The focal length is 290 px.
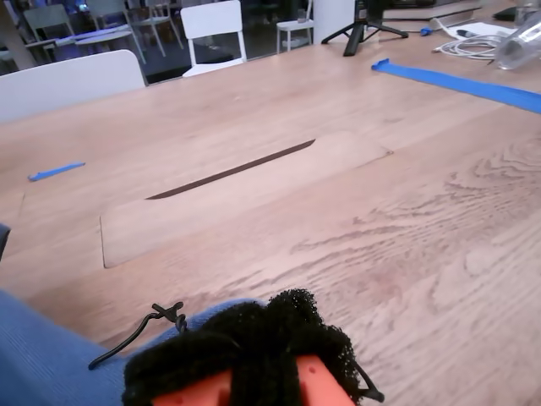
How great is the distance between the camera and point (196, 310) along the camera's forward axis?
0.658ft

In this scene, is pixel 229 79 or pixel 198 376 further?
pixel 229 79

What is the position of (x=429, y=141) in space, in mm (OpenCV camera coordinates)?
(206, -68, 323)

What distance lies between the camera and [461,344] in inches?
6.05

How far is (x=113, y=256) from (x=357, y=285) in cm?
20.4

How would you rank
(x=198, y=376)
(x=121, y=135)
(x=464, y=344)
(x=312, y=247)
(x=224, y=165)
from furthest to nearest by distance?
1. (x=121, y=135)
2. (x=224, y=165)
3. (x=312, y=247)
4. (x=464, y=344)
5. (x=198, y=376)

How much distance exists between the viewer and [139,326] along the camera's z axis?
0.643 feet

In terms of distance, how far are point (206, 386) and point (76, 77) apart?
2.686 ft

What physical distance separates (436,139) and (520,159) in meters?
0.078

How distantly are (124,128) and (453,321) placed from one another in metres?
0.527

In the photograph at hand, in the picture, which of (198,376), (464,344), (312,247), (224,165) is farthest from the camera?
(224,165)

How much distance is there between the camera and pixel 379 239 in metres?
0.223

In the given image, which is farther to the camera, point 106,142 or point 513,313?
point 106,142

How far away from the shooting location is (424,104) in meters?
0.398

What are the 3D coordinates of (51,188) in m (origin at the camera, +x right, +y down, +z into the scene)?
(-0.253, -0.018, 0.373)

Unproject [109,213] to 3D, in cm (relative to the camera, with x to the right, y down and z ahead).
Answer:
(-14.8, 1.2, 31.0)

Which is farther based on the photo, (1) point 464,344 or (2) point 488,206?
(2) point 488,206

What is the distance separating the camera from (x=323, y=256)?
0.718 ft

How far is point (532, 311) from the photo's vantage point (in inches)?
6.26

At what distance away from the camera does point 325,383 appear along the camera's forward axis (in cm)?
7.2

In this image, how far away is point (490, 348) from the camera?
0.487 feet

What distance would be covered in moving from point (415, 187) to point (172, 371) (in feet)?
0.865

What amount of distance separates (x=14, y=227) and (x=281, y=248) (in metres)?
0.293
